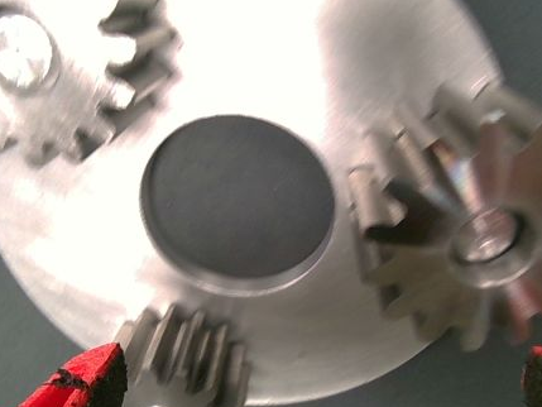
Distance of point [403, 272] relative to the round silver plate at [291, 76]? A rough figure will do. Reply in plain English. Measured in 3D, the distance from the round silver plate at [291, 76] to point [403, 272] is 2 inches.
Of point [399, 358] and point [403, 272], is the latter farther from the camera? no
Which lies at the greater depth: point [181, 142] or point [120, 67]? Reply in plain English. Between point [181, 142] and point [120, 67], the object deeper in the scene is point [181, 142].
Point [9, 15] is it farther from camera than the round silver plate at [291, 76]? no
